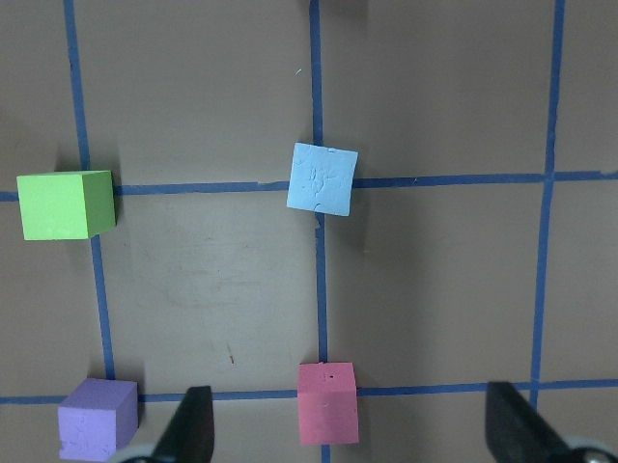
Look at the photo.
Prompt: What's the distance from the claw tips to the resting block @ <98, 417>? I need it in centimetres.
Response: About 40.3 centimetres.

